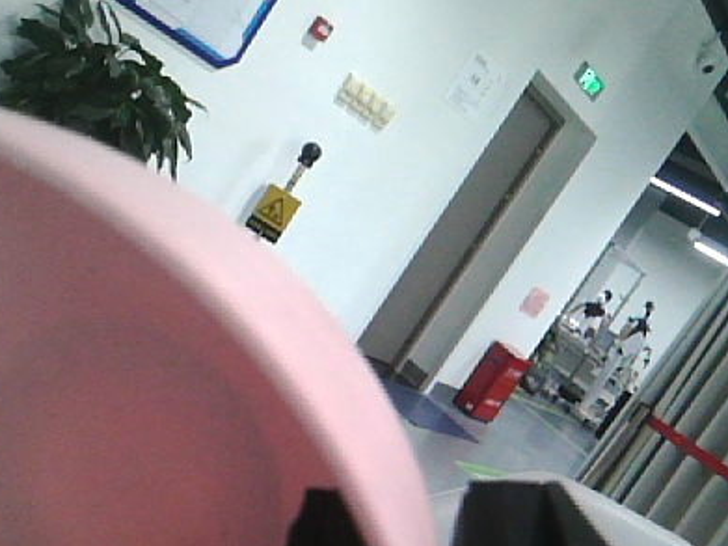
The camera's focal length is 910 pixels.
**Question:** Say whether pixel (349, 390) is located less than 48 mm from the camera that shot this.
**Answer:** no

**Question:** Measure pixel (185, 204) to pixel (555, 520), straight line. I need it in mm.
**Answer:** about 54 mm

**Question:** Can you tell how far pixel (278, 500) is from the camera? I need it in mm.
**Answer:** about 147 mm

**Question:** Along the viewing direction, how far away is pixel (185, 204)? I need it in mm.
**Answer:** about 103 mm

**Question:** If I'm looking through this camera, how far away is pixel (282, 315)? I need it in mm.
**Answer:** about 94 mm

